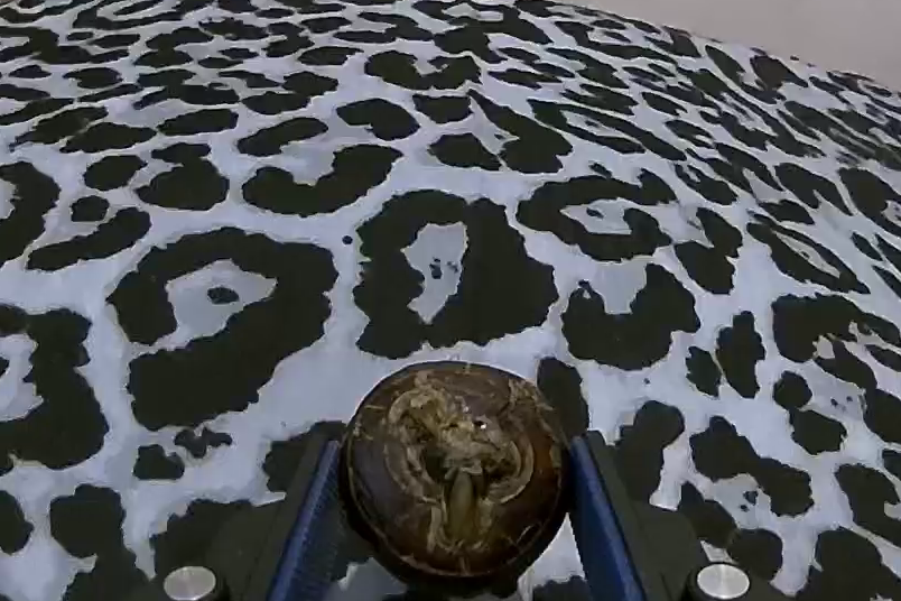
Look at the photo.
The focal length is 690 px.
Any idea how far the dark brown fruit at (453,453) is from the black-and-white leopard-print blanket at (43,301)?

Looks like 0.154 meters.

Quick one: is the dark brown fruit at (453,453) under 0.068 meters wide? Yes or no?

Yes.

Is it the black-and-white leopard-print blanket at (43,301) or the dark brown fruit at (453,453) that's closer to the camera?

The dark brown fruit is nearer.

